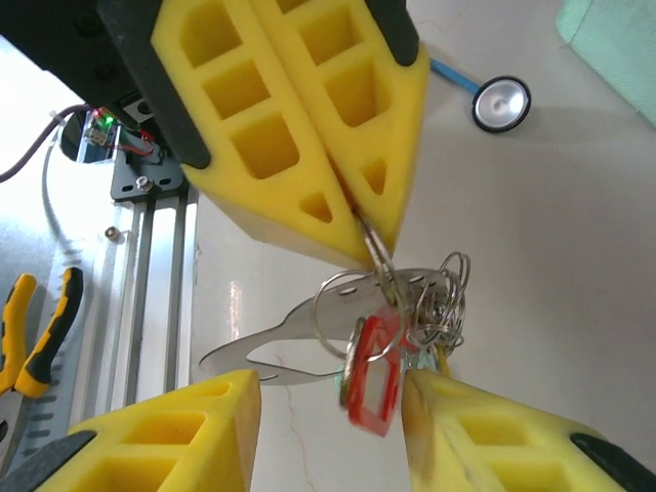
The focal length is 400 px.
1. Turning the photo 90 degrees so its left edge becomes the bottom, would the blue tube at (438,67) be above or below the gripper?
above
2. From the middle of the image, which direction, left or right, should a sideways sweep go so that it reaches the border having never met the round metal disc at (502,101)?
left
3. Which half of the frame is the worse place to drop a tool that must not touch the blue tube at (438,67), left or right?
right
